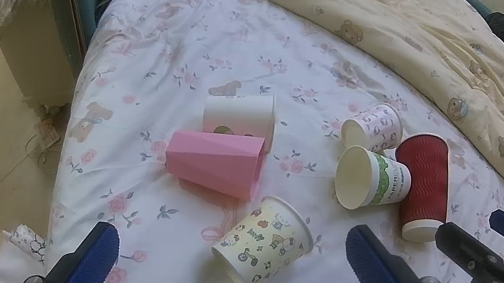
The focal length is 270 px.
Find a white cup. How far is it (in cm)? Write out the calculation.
Location: (239, 118)
Opposite edges: (202, 121), (274, 124)
Apparent size = sqrt((274 - 202)^2 + (124 - 121)^2) = 72 px
Physical size ≈ 8.2 cm
Depth = focal length * physical size / apparent size = 270 * 8.2 / 72 = 30.8 cm
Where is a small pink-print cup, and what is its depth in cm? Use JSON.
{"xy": [372, 126], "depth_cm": 31.6}
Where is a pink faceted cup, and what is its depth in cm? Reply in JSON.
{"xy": [215, 163], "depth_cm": 26.2}
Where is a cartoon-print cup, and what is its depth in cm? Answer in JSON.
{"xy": [263, 244], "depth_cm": 20.8}
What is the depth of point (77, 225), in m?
0.229
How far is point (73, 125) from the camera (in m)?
0.314
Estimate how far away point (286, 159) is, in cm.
33.7
